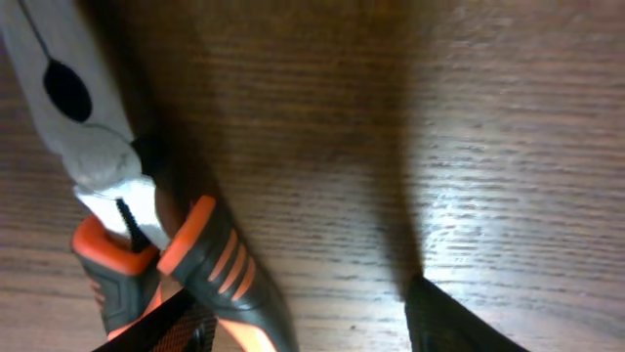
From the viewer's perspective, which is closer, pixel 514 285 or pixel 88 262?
pixel 88 262

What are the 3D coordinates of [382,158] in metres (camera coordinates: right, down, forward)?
(0.018, -0.004, 0.077)

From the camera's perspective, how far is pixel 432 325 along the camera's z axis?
7.6cm

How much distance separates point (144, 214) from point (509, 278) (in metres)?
0.102

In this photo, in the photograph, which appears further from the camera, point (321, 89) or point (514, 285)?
point (514, 285)

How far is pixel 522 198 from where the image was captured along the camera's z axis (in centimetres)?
8.1

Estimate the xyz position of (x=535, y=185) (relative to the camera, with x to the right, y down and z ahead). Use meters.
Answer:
(0.057, 0.003, 0.079)

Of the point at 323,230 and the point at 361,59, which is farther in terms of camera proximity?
the point at 323,230

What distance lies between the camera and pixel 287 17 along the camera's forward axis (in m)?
0.062

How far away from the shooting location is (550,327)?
0.105 meters

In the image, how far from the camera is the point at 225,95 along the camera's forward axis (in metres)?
0.070

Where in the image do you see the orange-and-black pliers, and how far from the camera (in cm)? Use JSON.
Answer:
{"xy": [200, 259], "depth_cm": 7.1}

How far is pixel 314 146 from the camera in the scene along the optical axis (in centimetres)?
7.5

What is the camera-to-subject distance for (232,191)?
82 mm

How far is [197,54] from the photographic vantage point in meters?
0.066

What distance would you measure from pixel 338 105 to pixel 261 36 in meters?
0.021

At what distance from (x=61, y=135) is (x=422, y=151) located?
0.077m
